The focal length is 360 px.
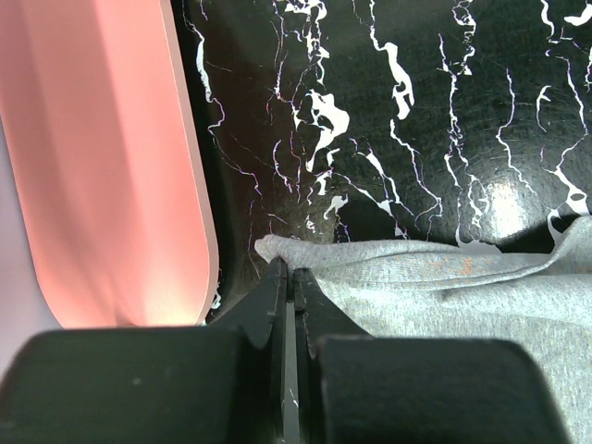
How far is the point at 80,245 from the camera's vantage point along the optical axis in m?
0.300

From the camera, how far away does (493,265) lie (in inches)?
8.77

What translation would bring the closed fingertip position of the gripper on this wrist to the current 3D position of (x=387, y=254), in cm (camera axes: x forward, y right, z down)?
(7.0, 5.6, -0.1)

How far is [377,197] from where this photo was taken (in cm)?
25.5

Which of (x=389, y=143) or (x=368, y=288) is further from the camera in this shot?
(x=389, y=143)

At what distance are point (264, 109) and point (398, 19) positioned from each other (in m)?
0.111

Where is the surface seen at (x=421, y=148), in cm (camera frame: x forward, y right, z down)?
(24.4, 8.4, -5.2)

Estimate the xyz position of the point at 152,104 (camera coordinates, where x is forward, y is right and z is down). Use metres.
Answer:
(0.268, -0.109, -0.090)

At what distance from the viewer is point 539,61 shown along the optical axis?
0.721 feet

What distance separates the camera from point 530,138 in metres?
0.225

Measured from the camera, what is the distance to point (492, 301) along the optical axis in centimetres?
22.3

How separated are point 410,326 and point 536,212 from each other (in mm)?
108

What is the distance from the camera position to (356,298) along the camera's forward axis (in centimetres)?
23.7

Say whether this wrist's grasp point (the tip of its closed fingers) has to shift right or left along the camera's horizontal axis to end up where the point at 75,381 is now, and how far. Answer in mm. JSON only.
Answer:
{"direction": "left", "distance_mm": 17}

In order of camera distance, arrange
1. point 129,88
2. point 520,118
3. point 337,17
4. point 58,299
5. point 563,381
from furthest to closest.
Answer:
point 58,299 > point 129,88 > point 337,17 > point 520,118 > point 563,381

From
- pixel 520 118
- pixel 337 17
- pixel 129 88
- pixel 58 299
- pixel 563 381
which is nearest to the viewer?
pixel 563 381

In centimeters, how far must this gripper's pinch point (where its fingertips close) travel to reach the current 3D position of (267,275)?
2.5

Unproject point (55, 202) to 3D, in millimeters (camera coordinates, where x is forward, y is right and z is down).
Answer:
(305, -206, -20)

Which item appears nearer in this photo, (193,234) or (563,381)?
(563,381)

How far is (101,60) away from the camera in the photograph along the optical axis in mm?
278

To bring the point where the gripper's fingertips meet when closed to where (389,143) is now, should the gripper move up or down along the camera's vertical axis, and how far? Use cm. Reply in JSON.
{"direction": "up", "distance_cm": 7.6}

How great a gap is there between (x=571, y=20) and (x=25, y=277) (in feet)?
1.464

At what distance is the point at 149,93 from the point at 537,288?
11.58 inches

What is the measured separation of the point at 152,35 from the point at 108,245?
0.166 metres

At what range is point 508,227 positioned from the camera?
0.762 feet

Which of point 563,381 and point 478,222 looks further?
point 478,222

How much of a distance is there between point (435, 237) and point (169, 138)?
0.203 m
